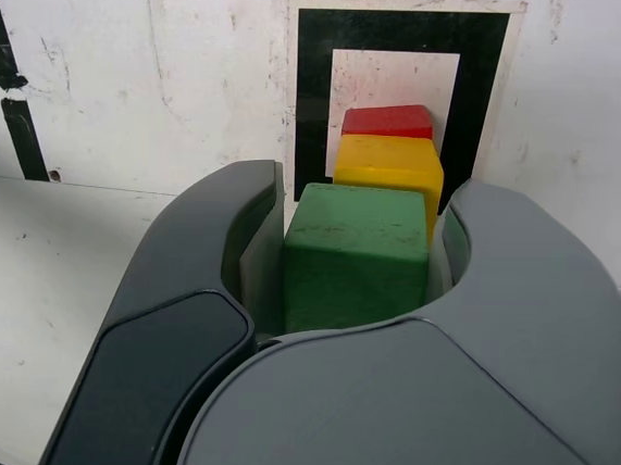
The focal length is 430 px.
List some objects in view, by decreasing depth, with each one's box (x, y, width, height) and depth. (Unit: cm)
- red block: [341, 105, 92, 35]; 19.6 cm
- yellow block: [333, 135, 111, 106]; 15.5 cm

